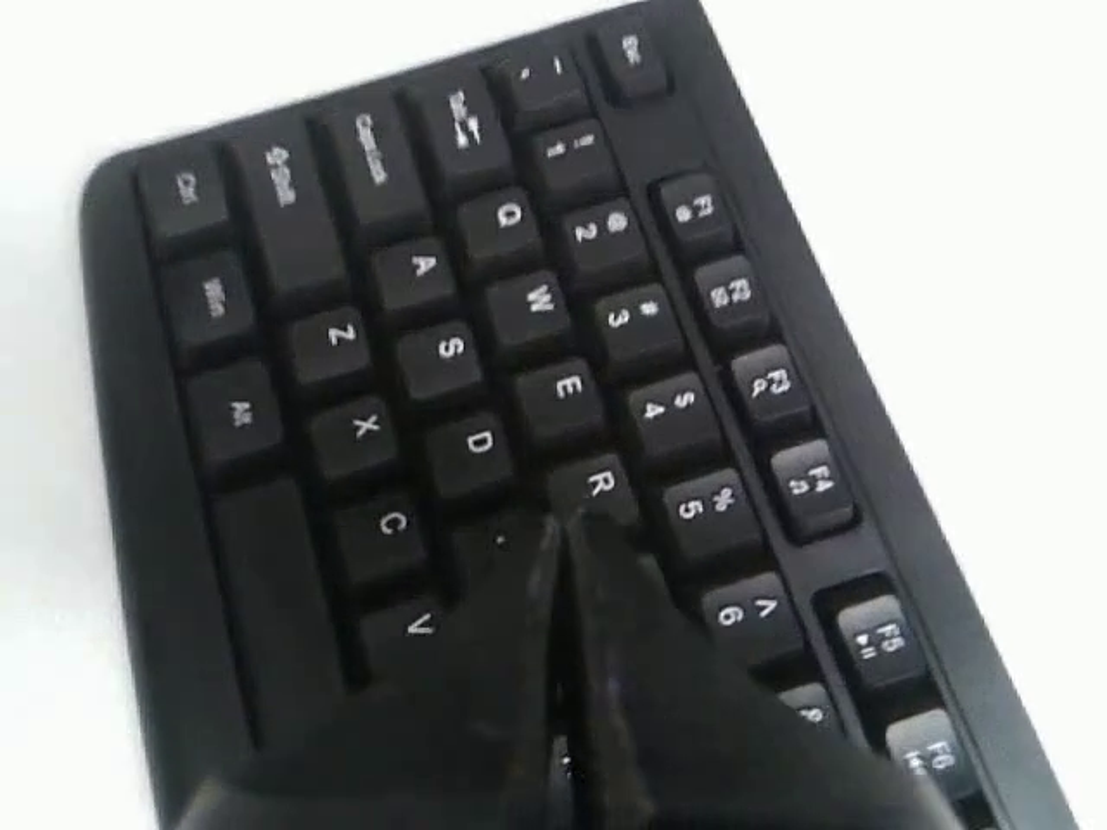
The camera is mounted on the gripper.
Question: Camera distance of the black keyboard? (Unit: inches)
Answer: 6.2

